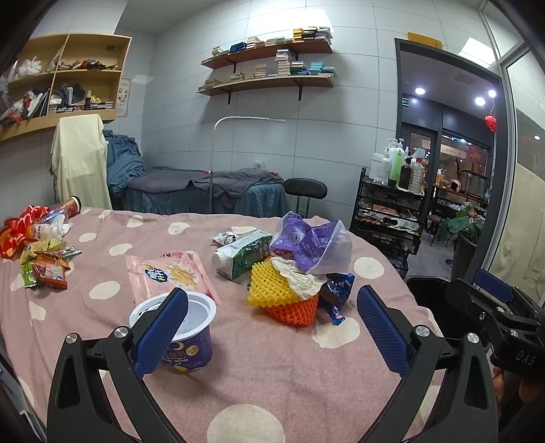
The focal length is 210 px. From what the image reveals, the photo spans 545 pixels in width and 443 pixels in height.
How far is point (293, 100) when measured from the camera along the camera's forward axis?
1.40 metres

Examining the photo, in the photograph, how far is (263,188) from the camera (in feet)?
3.97

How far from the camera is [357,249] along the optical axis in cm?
44.5

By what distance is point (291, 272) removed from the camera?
10.95 inches

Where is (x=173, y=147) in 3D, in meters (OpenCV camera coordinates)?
(-1.165, -0.946, 2.114)

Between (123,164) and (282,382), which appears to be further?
(123,164)

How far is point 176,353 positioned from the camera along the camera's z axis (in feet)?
0.50

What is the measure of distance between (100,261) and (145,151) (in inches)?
106.71

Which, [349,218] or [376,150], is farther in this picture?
[349,218]

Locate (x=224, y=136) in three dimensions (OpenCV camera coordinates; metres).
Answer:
(-0.451, -0.857, 1.767)

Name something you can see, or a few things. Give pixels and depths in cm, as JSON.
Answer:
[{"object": "purple yogurt cup", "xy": [181, 337], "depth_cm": 14.6}, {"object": "table", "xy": [266, 382], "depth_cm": 16.2}]

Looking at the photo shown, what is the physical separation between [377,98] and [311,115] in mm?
521

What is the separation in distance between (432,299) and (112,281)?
2.652 ft

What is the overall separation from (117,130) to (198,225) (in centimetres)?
268.7

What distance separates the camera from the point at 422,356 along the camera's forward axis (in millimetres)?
49

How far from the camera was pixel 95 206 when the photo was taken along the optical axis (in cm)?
109.4

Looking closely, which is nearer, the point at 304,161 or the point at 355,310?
the point at 355,310

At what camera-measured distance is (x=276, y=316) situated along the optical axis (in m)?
0.27
